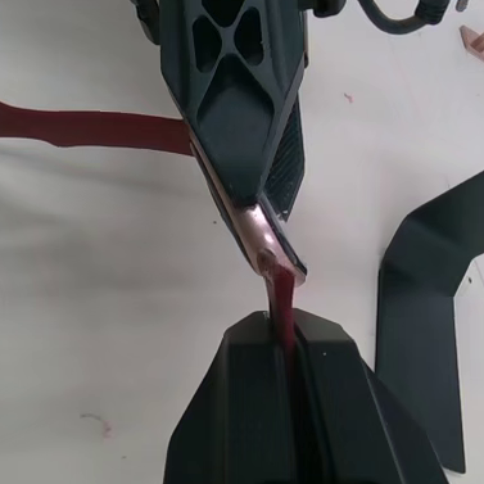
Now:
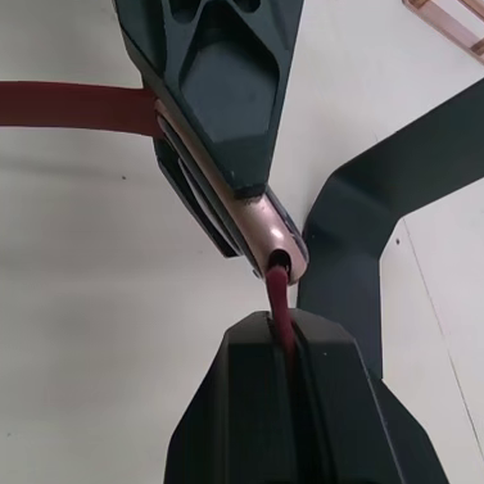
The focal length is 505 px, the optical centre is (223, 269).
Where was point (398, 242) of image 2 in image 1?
[470, 281]
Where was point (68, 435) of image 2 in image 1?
hidden
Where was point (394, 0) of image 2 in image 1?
[456, 45]
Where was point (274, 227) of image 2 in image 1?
moved
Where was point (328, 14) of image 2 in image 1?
[393, 63]
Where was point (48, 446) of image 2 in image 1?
[156, 468]
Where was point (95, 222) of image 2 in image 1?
[193, 263]
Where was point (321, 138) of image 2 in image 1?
[392, 180]
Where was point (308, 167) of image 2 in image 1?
[381, 209]
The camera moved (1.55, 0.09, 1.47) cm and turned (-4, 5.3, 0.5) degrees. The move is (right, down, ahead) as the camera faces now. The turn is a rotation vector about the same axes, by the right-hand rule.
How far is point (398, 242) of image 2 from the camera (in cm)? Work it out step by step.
Same point in image 1: (470, 281)
Lens distortion: small
With the camera's turn undone = (470, 281) rotated by (4, -5.3, -0.5) degrees = (415, 244)
Shift in x = 415 − 398 = 17 px
Pixels from centre = 415 − 223 = 192 px
Depth = (focal length × move right − pixels from centre × move ahead) ÷ shift = (505 × 1.55 − 192 × 1.47) ÷ 17 = (782.75 − 282.24) ÷ 17 = 500.51 ÷ 17 = 29.4 cm
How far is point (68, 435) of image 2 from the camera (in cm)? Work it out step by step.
Same point in image 1: hidden, so can't triangulate
Estimated depth ≈ 14.9 cm
